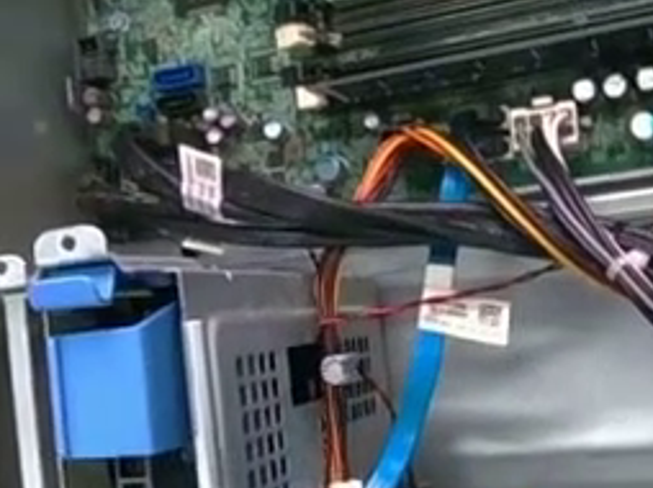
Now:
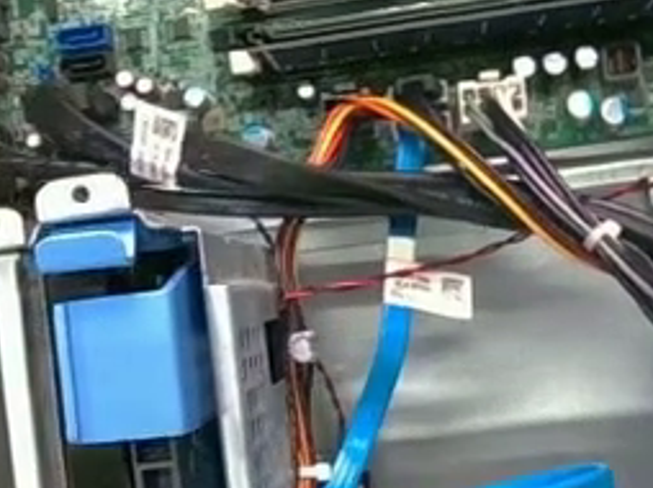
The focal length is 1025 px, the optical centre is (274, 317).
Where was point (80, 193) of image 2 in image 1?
[68, 242]
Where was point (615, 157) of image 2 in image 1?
out of view
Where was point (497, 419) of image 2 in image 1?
[572, 440]
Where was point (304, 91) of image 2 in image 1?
[370, 121]
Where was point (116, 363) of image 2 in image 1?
[97, 389]
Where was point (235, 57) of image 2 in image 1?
[299, 93]
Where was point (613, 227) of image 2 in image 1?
[638, 256]
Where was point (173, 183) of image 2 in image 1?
[220, 217]
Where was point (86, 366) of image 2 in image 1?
[72, 391]
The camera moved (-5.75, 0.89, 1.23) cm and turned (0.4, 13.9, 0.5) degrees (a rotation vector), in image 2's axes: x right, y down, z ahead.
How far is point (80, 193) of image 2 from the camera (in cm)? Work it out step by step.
Same point in image 1: (68, 242)
Lens distortion: small
With the camera's turn undone = (68, 242) rotated by (-0.4, -13.9, -0.5) degrees = (-210, 246)
Disparity in x = -210 - 80 = -290 px
Pixels from centre = -210 - 274 = -484 px
Depth = (focal length · move right - pixels from centre · move ahead) / disparity = (1025 · (-5.75) - (-484) · 1.23) / (-290) = (-5893.75 - (-595.32)) / (-290) = -5298.43 / (-290) = 18.3 cm
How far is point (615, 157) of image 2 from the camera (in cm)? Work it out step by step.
Same point in image 1: out of view, so can't triangulate
Depth by eye ≈ 31.0 cm
